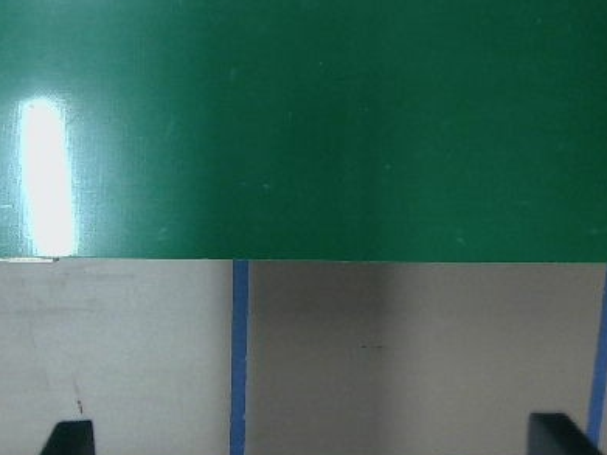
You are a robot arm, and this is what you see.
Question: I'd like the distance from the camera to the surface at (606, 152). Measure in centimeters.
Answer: 39.5 centimeters

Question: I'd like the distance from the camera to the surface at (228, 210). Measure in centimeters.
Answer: 37.9 centimeters

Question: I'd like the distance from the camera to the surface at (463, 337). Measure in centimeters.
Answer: 48.5 centimeters

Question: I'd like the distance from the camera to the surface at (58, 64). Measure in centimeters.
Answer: 35.1 centimeters

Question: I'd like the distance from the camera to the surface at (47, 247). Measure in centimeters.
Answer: 37.2 centimeters

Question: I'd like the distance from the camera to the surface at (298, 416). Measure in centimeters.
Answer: 48.8 centimeters

